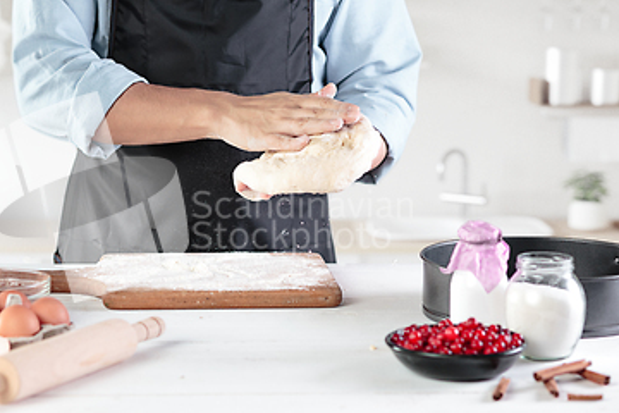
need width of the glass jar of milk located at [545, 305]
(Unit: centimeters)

8.9 centimeters

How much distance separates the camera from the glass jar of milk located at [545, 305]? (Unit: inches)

56.5 inches

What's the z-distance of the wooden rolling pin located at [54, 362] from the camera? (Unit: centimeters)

136.9 centimeters

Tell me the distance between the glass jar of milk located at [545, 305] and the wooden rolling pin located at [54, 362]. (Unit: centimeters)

54.9 centimeters

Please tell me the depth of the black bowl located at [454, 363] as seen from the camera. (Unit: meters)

1.365 meters

